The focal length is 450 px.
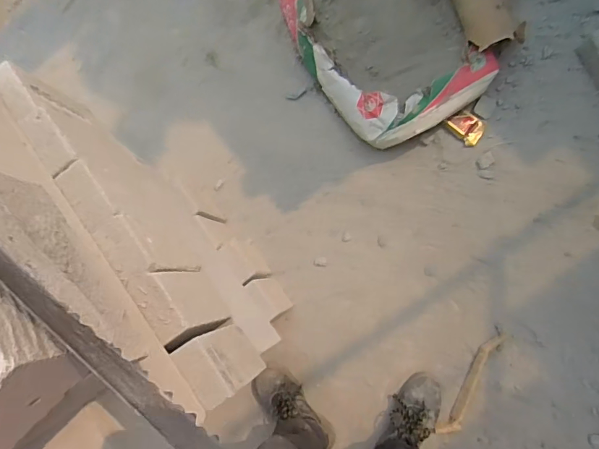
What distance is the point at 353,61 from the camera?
1245 mm

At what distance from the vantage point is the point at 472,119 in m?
1.223

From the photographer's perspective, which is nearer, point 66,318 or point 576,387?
point 66,318

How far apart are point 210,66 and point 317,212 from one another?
1.783ft

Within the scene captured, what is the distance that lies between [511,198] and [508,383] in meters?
0.494

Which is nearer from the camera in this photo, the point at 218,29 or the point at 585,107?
the point at 585,107

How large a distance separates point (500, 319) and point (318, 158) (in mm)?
672

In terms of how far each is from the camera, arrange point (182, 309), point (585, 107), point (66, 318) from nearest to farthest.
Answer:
point (66, 318), point (182, 309), point (585, 107)

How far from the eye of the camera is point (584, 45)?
1.212 meters

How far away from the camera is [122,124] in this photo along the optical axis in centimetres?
137.0

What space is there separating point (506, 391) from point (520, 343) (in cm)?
13.3

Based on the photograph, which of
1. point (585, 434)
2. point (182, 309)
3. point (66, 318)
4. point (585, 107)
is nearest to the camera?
point (66, 318)

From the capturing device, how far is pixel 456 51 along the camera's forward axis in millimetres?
1157

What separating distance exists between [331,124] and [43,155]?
782 millimetres

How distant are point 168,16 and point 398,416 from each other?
4.354ft

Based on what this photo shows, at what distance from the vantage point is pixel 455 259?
3.875ft

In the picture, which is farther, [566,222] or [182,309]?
[566,222]

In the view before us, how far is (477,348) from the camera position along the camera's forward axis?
44.95 inches

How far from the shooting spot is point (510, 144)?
1.212 m

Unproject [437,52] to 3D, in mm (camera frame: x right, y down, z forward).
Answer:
(360, -443, 1188)

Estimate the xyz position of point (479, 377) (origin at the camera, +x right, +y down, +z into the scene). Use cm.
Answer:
(48.1, 41.0, 113.3)

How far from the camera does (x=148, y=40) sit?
4.728 ft

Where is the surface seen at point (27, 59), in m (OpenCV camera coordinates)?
(-0.889, -0.533, 1.577)
